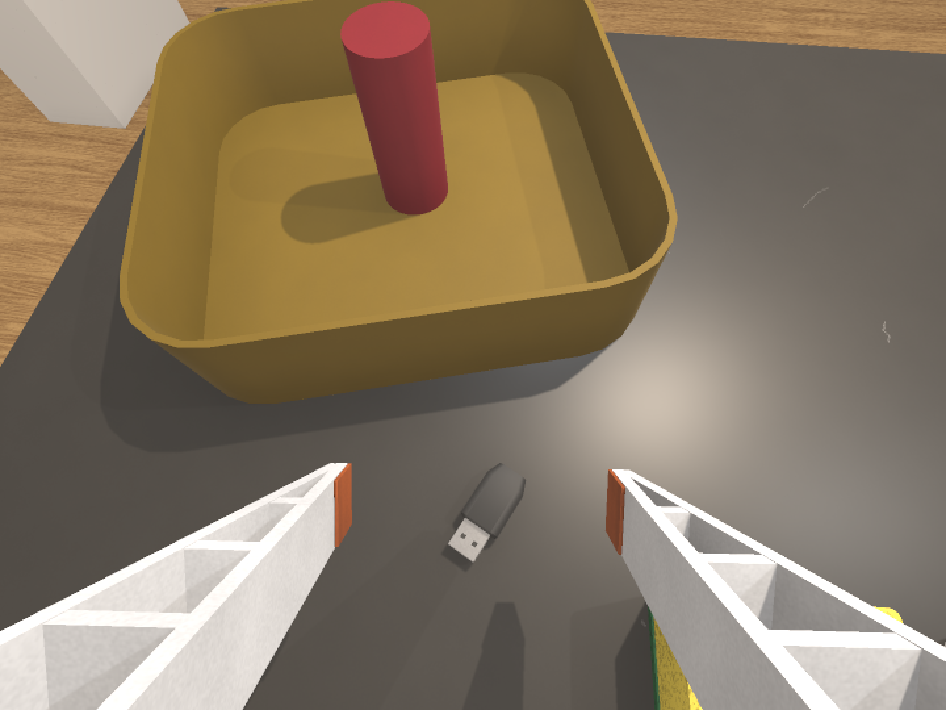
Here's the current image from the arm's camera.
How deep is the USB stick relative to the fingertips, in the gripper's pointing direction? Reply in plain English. Moving straight along its axis, the tool tip reaches the level of the USB stick after 0.053 m.
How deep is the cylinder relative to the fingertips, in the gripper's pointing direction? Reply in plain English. Moving straight along its axis, the tool tip reaches the level of the cylinder after 0.080 m.
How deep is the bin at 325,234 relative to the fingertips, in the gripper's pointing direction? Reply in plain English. Moving straight along its axis, the tool tip reaches the level of the bin after 0.134 m.
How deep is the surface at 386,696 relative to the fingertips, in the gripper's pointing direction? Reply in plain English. Moving straight along its axis, the tool tip reaches the level of the surface at 386,696 after 0.030 m.
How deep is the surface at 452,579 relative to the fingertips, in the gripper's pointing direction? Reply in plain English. Moving straight along its axis, the tool tip reaches the level of the surface at 452,579 after 0.049 m.
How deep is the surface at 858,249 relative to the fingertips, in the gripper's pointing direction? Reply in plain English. Moving straight along its axis, the tool tip reaches the level of the surface at 858,249 after 0.125 m.
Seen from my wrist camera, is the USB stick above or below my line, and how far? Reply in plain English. The gripper's vertical error to the USB stick, expressed in its own frame, is 0.027 m down.
